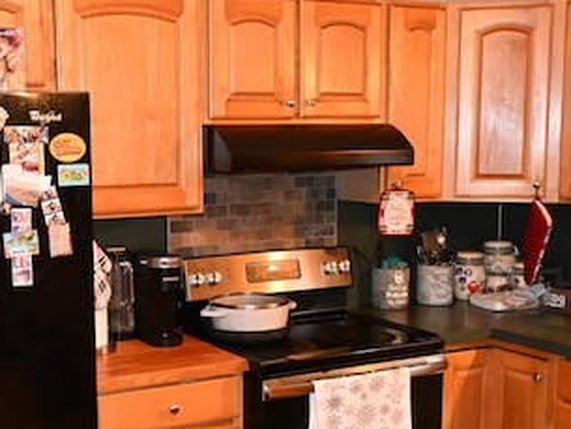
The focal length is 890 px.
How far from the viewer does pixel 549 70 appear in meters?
3.41

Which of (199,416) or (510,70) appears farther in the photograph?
(510,70)

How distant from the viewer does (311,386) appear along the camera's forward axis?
2.76m

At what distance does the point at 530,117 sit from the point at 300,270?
103 cm

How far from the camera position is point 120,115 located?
9.25 ft

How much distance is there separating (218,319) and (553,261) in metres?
1.55

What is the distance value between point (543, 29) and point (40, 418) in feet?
7.48

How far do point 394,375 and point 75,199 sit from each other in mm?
1217

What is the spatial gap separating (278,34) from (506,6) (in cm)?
90

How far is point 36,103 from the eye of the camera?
2296mm

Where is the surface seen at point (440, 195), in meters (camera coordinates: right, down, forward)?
(0.59, -0.07, 3.51)

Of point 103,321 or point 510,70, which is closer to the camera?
point 103,321

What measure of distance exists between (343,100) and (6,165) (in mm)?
1389

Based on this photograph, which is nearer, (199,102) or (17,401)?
(17,401)

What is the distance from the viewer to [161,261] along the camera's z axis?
113 inches

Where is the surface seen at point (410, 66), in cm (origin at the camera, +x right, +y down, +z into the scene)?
(46, -54, 339)

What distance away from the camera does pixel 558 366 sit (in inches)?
120

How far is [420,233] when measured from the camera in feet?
12.5

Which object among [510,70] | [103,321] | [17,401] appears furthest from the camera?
[510,70]

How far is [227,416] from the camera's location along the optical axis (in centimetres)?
273

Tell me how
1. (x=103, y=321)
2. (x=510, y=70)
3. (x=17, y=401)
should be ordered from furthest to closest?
(x=510, y=70), (x=103, y=321), (x=17, y=401)

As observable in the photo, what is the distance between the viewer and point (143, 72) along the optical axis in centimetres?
285

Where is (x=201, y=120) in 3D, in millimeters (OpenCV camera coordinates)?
(-281, -309, 2975)
